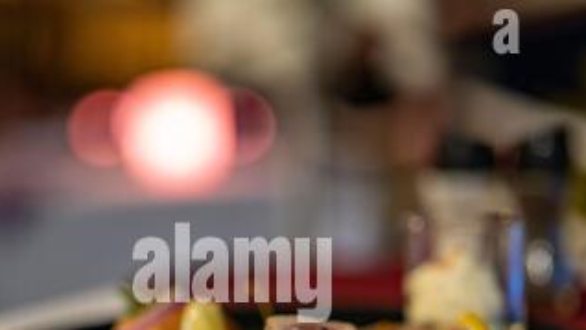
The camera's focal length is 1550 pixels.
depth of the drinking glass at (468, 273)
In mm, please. 806 mm
